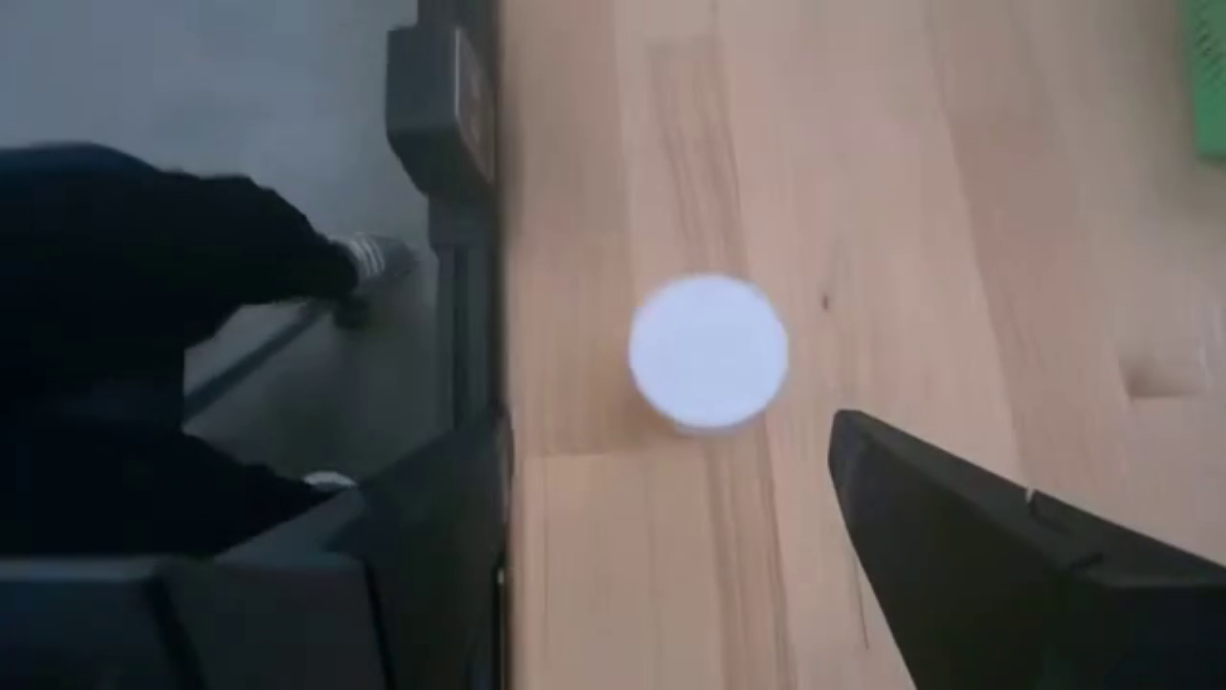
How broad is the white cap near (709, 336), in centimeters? 4.5 centimeters
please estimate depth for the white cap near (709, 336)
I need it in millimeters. 181 millimeters
